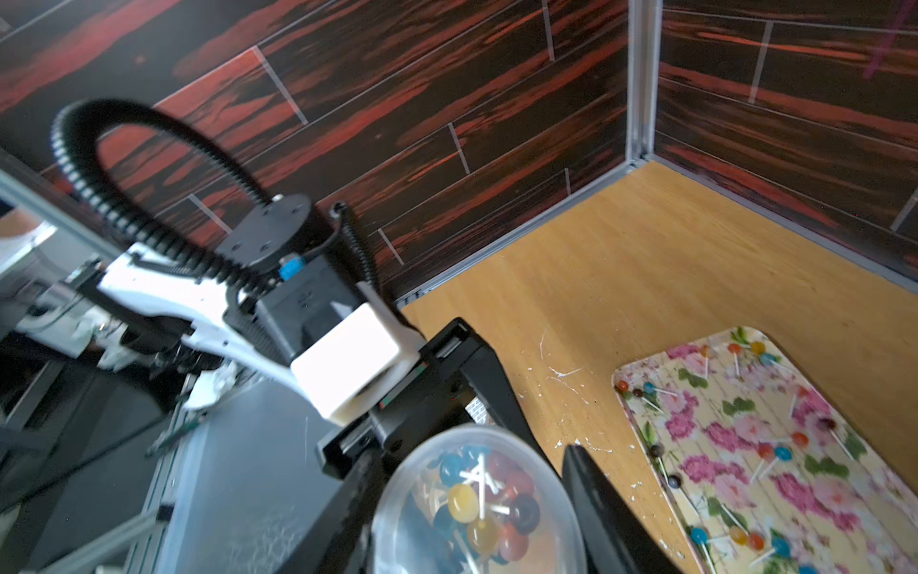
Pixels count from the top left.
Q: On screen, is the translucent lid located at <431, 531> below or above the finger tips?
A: below
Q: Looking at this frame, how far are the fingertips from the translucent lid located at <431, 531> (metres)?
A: 0.023 metres
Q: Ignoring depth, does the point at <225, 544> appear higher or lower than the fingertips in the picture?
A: lower
